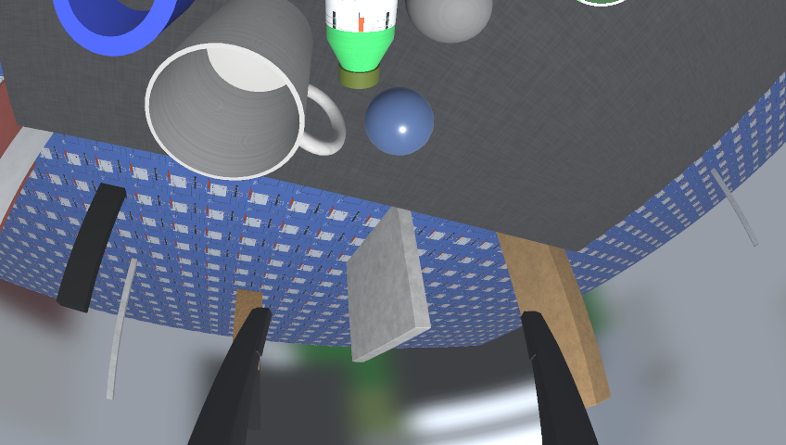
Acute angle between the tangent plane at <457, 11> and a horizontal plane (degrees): 8
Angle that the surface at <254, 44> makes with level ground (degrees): 88
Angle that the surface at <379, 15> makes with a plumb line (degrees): 63
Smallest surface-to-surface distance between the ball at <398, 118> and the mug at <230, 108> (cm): 2.0
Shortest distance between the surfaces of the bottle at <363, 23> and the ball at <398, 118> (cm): 1.3
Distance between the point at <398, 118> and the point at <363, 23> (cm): 7.6
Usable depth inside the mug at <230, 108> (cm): 9.6
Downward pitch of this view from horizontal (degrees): 34
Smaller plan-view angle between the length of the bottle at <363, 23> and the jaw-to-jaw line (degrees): 85
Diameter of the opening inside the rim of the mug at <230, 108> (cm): 8.8
